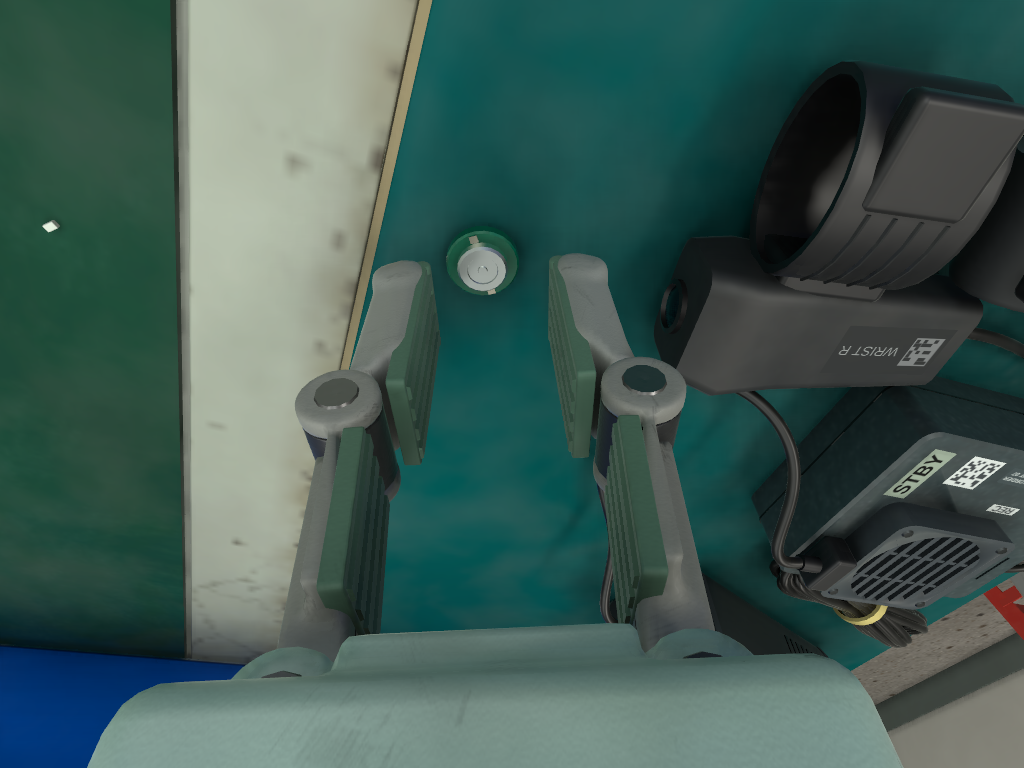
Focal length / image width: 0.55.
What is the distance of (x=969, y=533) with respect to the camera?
185 millimetres

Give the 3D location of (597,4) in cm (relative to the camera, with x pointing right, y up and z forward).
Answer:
(1.8, 8.0, 12.2)

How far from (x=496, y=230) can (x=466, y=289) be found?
0.019 m

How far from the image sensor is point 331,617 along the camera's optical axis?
79 mm

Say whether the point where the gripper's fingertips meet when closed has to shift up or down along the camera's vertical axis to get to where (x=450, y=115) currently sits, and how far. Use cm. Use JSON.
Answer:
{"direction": "up", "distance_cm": 5.1}

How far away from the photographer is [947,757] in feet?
7.111

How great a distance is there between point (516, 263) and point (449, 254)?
0.018 meters

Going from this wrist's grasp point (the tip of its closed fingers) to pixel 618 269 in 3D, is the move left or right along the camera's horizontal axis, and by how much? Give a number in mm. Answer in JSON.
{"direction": "right", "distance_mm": 35}

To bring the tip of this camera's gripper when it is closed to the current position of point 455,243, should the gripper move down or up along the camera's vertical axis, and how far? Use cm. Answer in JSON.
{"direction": "up", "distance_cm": 2.6}

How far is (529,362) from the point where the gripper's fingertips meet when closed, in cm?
5.1

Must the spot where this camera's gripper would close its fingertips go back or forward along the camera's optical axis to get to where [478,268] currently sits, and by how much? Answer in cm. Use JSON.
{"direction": "forward", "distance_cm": 2.0}

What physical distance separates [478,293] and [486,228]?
1.9cm

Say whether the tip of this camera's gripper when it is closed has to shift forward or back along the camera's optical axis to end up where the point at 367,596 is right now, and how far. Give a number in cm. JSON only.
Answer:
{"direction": "back", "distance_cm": 4.7}

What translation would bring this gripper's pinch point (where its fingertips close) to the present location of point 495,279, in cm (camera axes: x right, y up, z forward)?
(0.0, 1.7, 2.2)

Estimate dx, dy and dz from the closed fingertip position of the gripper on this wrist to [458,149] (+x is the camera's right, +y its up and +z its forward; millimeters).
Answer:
(-9, 46, 5)

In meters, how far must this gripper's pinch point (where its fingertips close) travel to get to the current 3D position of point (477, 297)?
0.036

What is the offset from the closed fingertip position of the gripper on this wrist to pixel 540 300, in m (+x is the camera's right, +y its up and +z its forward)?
(0.013, 0.013, 0.035)

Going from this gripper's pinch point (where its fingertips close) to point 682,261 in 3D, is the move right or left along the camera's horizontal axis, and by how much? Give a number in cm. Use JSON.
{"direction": "right", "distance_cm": 5.1}

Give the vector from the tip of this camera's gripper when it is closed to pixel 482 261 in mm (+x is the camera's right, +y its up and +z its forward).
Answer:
(-3, 21, 18)

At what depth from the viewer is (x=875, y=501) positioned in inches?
7.33
